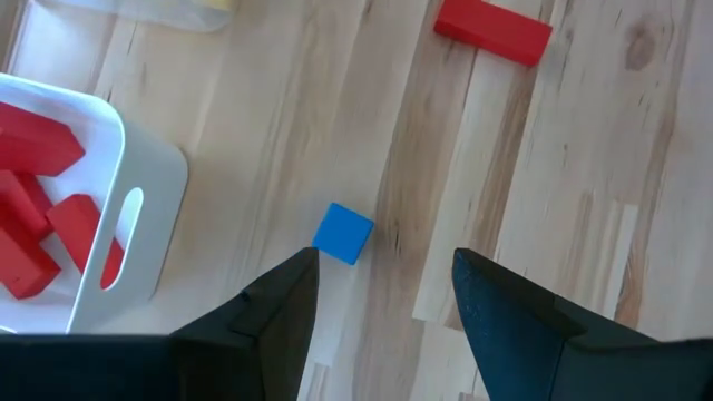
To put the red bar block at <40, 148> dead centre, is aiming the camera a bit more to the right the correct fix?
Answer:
no
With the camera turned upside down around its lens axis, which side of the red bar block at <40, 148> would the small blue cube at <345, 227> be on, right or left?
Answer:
left
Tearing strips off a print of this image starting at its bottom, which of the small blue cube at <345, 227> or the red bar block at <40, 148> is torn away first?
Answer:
the small blue cube
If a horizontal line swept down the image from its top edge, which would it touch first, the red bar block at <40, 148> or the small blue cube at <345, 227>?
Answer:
the red bar block
